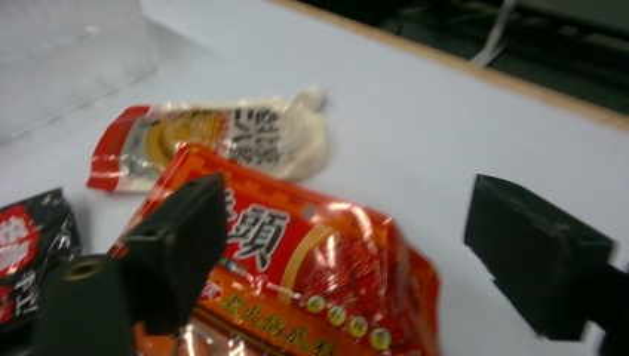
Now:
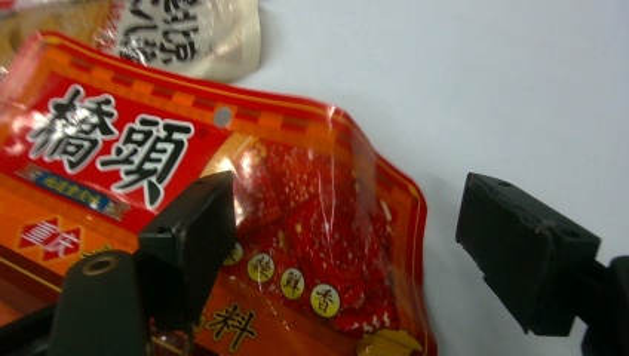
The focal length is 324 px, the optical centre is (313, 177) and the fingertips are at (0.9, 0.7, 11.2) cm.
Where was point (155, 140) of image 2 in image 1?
[262, 223]
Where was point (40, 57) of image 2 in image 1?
[186, 160]
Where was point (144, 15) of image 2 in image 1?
[243, 127]
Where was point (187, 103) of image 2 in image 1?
[284, 199]
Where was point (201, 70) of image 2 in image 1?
[286, 172]
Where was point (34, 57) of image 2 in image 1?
[183, 160]
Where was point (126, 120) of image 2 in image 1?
[242, 207]
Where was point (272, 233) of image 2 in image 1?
[345, 292]
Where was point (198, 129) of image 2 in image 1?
[292, 218]
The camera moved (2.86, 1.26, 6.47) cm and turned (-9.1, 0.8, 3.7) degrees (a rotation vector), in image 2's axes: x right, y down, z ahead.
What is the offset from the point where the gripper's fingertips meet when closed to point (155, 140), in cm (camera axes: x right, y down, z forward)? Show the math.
Same point in image 1: (262, 223)
Lens distortion: small
Corrected for the turn = (262, 223) rotated by (9.1, -0.8, -3.7) degrees = (259, 175)
Parallax in x = 259 - 155 = 104 px
Pixels from centre = 259 - 313 = -54 px
Depth = (focal length * move right - pixels from centre * move ahead) / parallax = (324 * 2.86 - (-54) * 6.47) / 104 = (926.64 - (-349.38)) / 104 = 1276.02 / 104 = 12.3 cm
Right of the camera = (x - centre x) * depth / focal length = (155 - 313) * 12.3 / 324 = -6.0 cm
Down from the camera = (y - centre y) * depth / focal length = (140 - 177) * 12.3 / 324 = -1.4 cm
Offset = (right, down, depth) - fingertips = (-6.0, -1.4, 12.3) - (0.9, 0.7, 11.2) = (-6.9, -2.1, 1.1) cm
If I closed now, would that point be between the fingertips? no
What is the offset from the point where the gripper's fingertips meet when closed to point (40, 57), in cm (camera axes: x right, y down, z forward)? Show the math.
Same point in image 1: (186, 160)
Lens distortion: small
Corrected for the turn = (186, 160) rotated by (9.1, -0.8, -3.7) degrees = (176, 116)
Parallax in x = 176 - 40 = 136 px
Pixels from centre = 176 - 313 = -137 px
Depth = (focal length * move right - pixels from centre * move ahead) / parallax = (324 * 2.86 - (-137) * 6.47) / 136 = (926.64 - (-886.39)) / 136 = 1813.03 / 136 = 13.3 cm
Right of the camera = (x - centre x) * depth / focal length = (40 - 313) * 13.3 / 324 = -11.2 cm
Down from the camera = (y - centre y) * depth / focal length = (57 - 177) * 13.3 / 324 = -4.9 cm
Offset = (right, down, depth) - fingertips = (-11.2, -4.9, 13.3) - (0.9, 0.7, 11.2) = (-12.1, -5.6, 2.1) cm
If I closed now, would that point be between the fingertips? no
